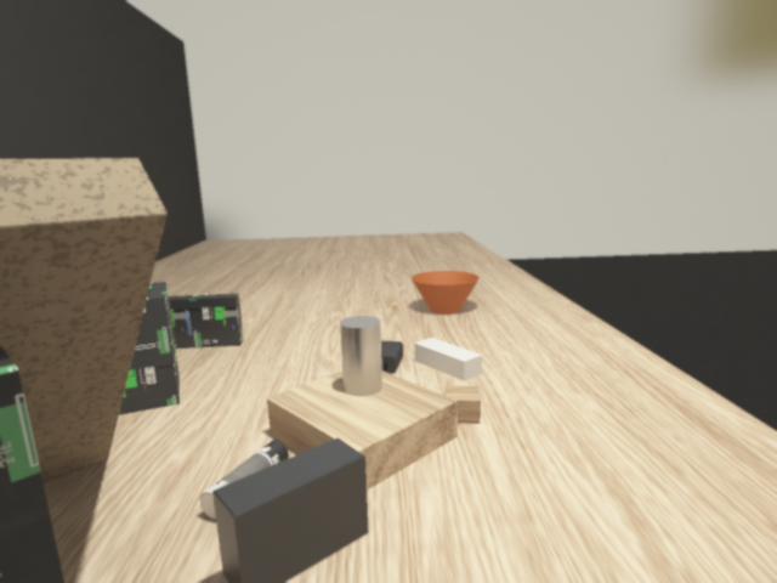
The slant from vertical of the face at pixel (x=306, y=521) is 0°.
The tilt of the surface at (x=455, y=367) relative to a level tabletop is 90°.
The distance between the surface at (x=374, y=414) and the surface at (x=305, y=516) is 11.3 centimetres.
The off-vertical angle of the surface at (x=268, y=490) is 90°.
